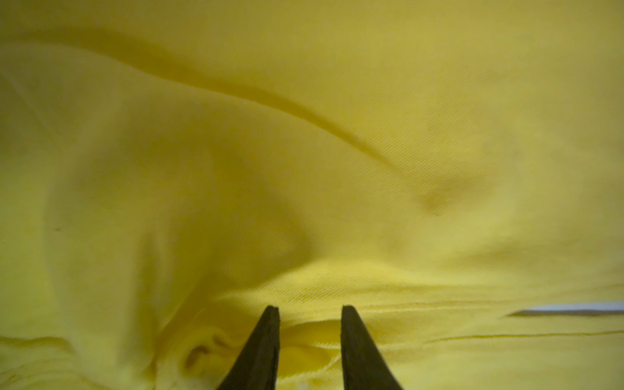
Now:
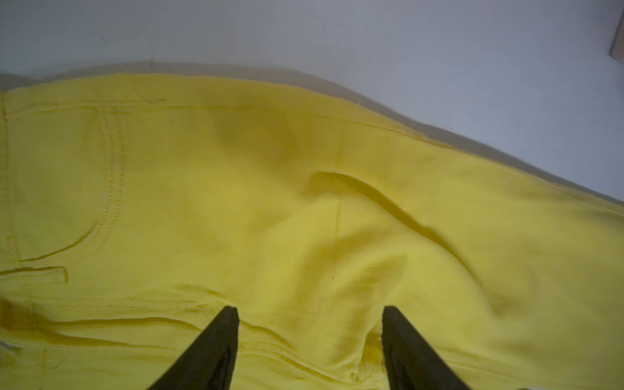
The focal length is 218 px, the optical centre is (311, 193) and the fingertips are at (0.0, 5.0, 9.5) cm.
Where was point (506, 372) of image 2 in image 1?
[477, 298]
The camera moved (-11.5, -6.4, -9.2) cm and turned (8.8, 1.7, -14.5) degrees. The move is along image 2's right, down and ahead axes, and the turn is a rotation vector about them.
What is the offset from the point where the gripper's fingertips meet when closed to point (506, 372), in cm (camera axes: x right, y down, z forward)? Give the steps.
Match in image 1: (477, 298)
Lens distortion: small
With the camera's turn undone = (477, 298) rotated by (-8.8, -1.7, 14.5) degrees = (446, 382)
Disparity in x = 446 - 506 = -60 px
Pixels from centre = 446 - 311 = 135 px
Depth = (focal length * move right - pixels from centre * move ahead) / disparity = (218 * (-11.5) - 135 * (-9.2)) / (-60) = (-2507 - (-1242)) / (-60) = -1265 / (-60) = 21.1 cm
Right of the camera ~ 19.0 cm
Down from the camera ~ 16.2 cm
Offset = (right, down, depth) - fingertips = (19.0, 16.2, 21.1) - (0.0, 5.0, 9.5) = (19.0, 11.2, 11.6) cm
Would closing now pinch that exact spot? no
